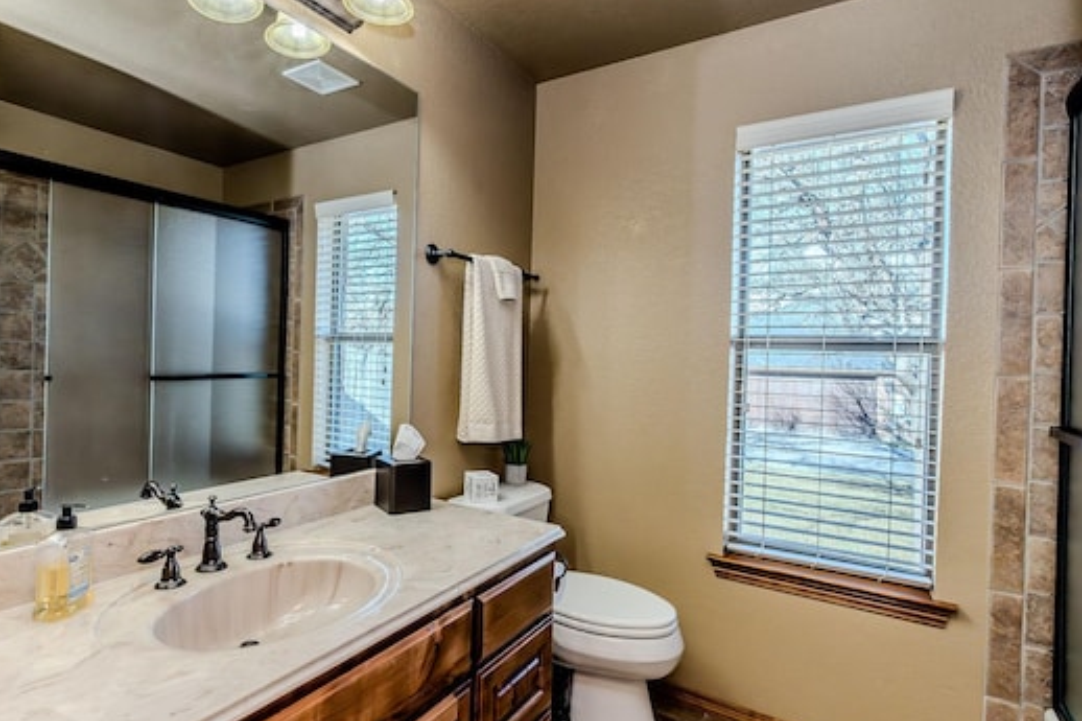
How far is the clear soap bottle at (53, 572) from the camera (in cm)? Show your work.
Opposite edges: (54, 534), (50, 621)
Actual span: about 14.8 cm
Apparent span = sqrt((54 - 50)^2 + (621 - 534)^2) = 87 px
Focal length: about 600 px
Distance from the camera = focal length * actual span / apparent span = 600 * 14.8 / 87 = 102.1 cm
